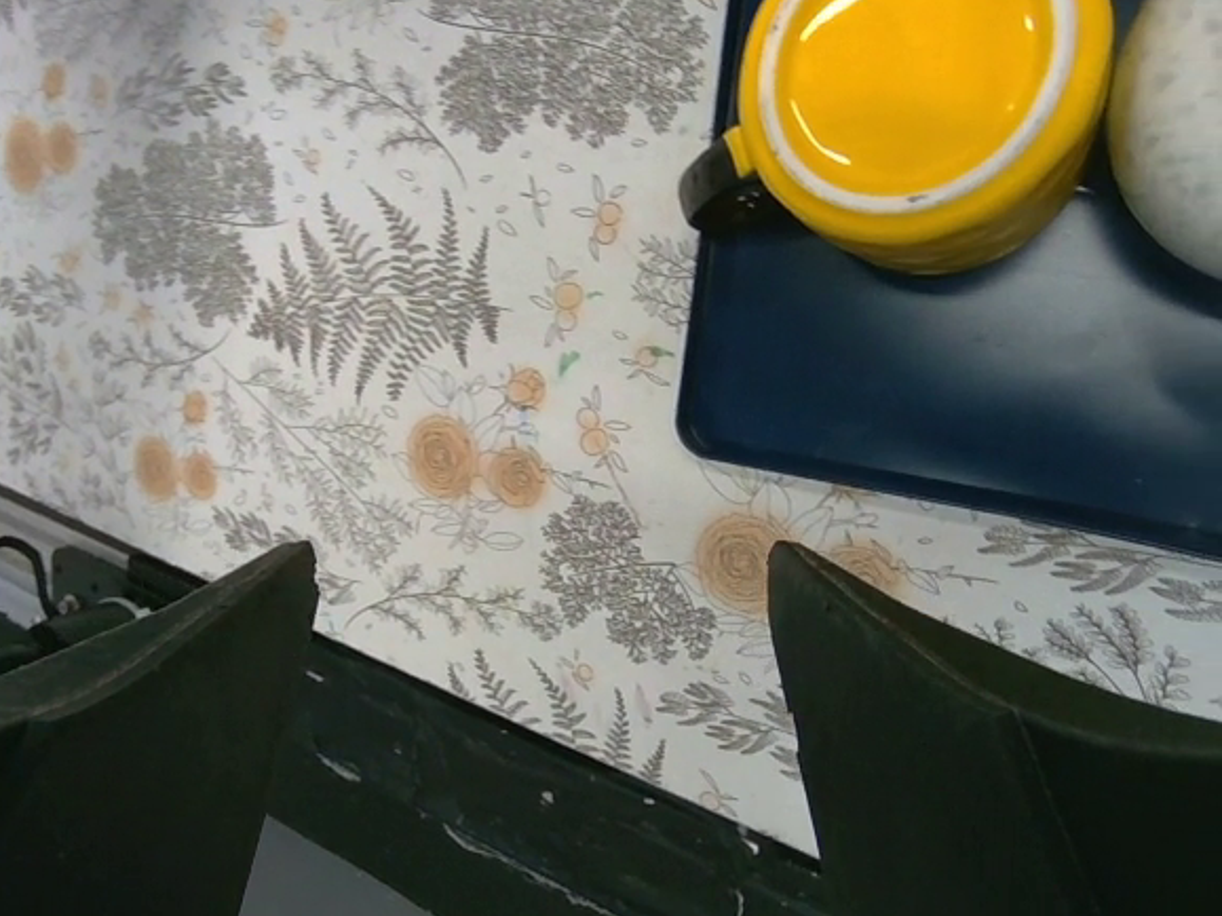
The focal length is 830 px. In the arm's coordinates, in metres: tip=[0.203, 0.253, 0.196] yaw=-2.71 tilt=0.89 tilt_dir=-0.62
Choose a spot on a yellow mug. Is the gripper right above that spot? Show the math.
Yellow mug: at (923, 77)
Where the gripper would land: (801, 454)
Error right in the picture: about 0.047 m
Error up in the picture: about 0.102 m
Picture right, in the arm's axes = (cos(yaw), sin(yaw)) = (cos(-2.71), sin(-2.71)) = (-0.908, -0.418)
Picture up, in the arm's axes = (-sin(yaw), cos(yaw)) = (0.418, -0.908)
Move = error right * picture right + error up * picture up = 0.047 * (-0.908, -0.418) + 0.102 * (0.418, -0.908) = (0.000, -0.112) m
Goal = tip + move = (0.203, 0.253) + (0.000, -0.112) = (0.203, 0.141) m
Length of the move = sqrt(0.000^2 + (-0.112)^2) = 0.112 m
Lined up (within 0.02 m)? 0.112 >= 0.02, so no
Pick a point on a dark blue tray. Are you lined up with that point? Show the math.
Dark blue tray: at (1041, 383)
Where the gripper would land: (801, 454)
Error right in the picture: about 0.075 m
Error up in the picture: about 0.028 m
Picture right, in the arm's axes = (cos(yaw), sin(yaw)) = (cos(-2.71), sin(-2.71)) = (-0.908, -0.418)
Picture up, in the arm's axes = (-sin(yaw), cos(yaw)) = (0.418, -0.908)
Move = error right * picture right + error up * picture up = 0.075 * (-0.908, -0.418) + 0.028 * (0.418, -0.908) = (-0.056, -0.057) m
Goal = tip + move = (0.203, 0.253) + (-0.056, -0.057) = (0.147, 0.196) m
Length of the move = sqrt((-0.056)^2 + (-0.057)^2) = 0.080 m
Lined up (within 0.02 m)? 0.080 >= 0.02, so no
